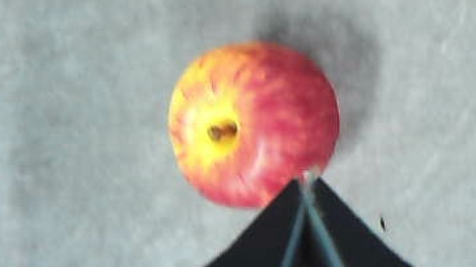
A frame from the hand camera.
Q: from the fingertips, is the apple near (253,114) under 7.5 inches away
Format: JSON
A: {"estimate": true}
